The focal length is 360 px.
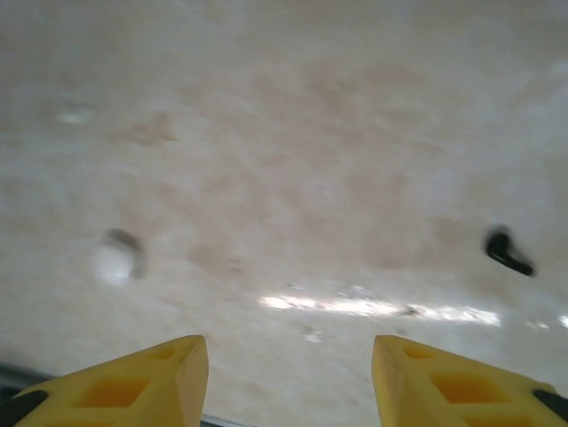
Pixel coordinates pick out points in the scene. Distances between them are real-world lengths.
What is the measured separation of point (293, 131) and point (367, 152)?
55mm

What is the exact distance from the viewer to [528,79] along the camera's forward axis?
0.197 metres

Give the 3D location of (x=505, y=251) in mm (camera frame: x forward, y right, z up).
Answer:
(218, 135, -23)

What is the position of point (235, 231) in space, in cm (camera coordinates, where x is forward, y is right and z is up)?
(29.7, -3.9, -1.5)

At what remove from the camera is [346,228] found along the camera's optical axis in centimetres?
25.8

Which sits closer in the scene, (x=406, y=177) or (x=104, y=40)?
(x=406, y=177)

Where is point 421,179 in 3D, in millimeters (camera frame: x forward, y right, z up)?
(230, 88, 21)

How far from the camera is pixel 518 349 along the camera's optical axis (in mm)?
226

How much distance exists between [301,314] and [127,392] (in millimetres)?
224

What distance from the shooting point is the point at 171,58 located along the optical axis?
29.0 centimetres

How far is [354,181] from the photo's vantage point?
24.8cm

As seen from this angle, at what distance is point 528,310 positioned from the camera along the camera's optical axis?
219mm

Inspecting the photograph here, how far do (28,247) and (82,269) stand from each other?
0.092 meters

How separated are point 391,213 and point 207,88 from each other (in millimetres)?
169

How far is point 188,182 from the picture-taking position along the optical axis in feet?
1.008

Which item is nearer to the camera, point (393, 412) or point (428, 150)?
point (393, 412)

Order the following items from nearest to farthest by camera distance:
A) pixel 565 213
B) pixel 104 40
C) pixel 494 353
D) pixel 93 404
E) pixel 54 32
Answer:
1. pixel 93 404
2. pixel 565 213
3. pixel 494 353
4. pixel 104 40
5. pixel 54 32

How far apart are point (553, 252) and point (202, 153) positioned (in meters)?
0.251

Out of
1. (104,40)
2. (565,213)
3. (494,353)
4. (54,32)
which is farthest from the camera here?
(54,32)

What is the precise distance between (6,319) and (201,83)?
0.432 meters

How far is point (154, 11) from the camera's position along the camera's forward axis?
0.287 meters

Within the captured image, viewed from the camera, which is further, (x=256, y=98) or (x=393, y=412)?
(x=256, y=98)

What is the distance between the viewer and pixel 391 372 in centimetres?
7.7
